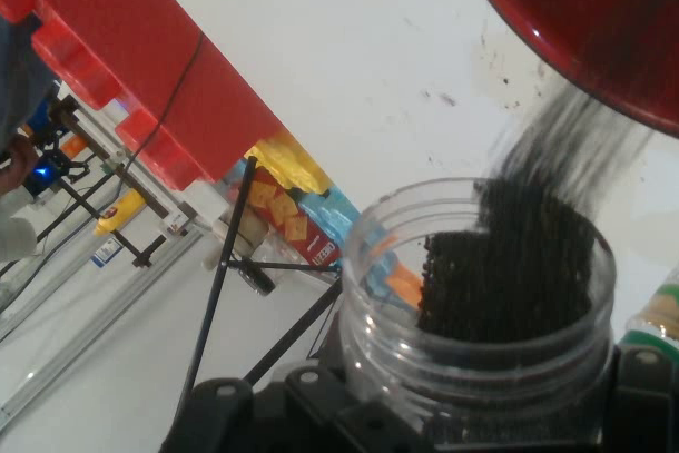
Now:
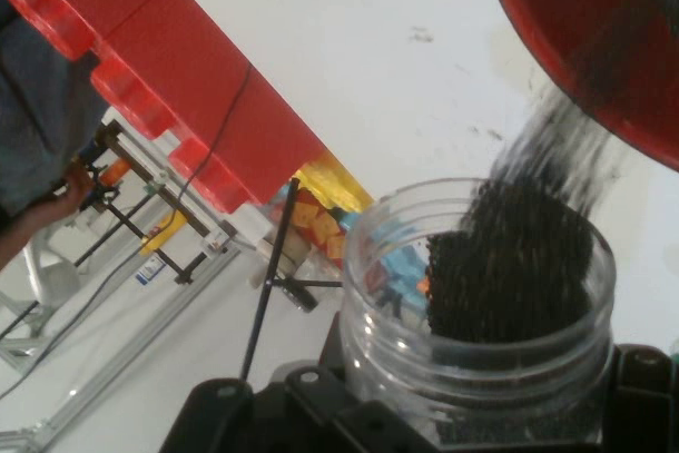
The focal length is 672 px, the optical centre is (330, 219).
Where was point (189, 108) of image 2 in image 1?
[137, 77]
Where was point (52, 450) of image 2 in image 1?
[7, 436]
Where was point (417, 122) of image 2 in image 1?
[368, 88]
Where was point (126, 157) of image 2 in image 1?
[82, 135]
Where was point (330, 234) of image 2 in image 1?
[287, 215]
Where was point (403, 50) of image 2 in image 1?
[351, 4]
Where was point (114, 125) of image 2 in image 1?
[69, 100]
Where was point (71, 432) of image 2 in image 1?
[24, 417]
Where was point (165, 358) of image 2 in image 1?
[122, 343]
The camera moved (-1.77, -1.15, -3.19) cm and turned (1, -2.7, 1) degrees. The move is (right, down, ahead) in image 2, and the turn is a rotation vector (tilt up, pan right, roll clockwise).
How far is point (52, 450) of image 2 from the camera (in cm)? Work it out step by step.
In image 1: (7, 436)
Lens distortion: small
Without the rotation = (7, 436) rotated by (-1, 2.7, -1) degrees = (47, 450)
Shift in x = 47 − 52 = -5 px, too small to triangulate
Estimated depth ≈ 256.3 cm
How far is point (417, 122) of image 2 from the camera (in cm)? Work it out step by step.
In image 1: (368, 88)
Lens distortion: small
Without the rotation = (368, 88) rotated by (-1, 2.7, -1) degrees = (398, 99)
Shift in y = 99 − 122 = -23 px
Pixels from centre = 99 − 219 = -120 px
Depth = (focal length × move down − pixels from centre × move ahead) / shift = (672 × (-1.15) − (-120) × (-3.19)) / (-23) = (-772.8 − 382.8) / (-23) = -1155.6 / (-23) = 50.2 cm
